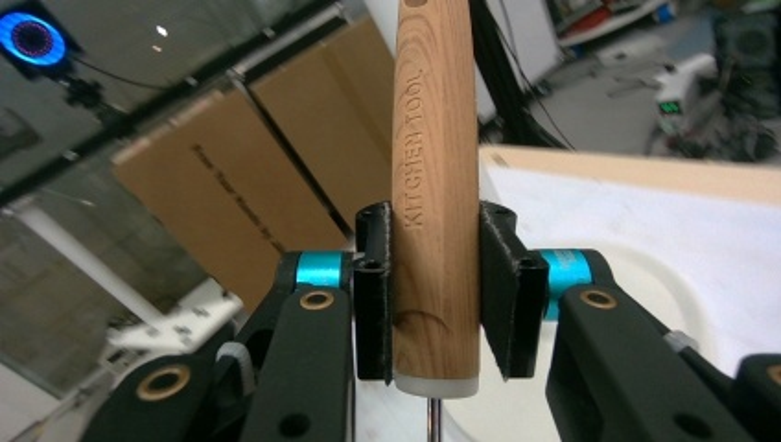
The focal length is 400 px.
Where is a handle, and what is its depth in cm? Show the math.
Location: (435, 118)
Endpoints: (393, 198), (477, 198)
Size in pixels = 477 − 393 = 84 px
Physical size ≈ 2.0 cm
Distance = focal length × physical size ÷ size in pixels = 400 × 2.0 ÷ 84 = 9.5 cm
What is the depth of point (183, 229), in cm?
182.9
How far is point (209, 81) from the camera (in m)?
1.09
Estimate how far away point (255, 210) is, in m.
1.96
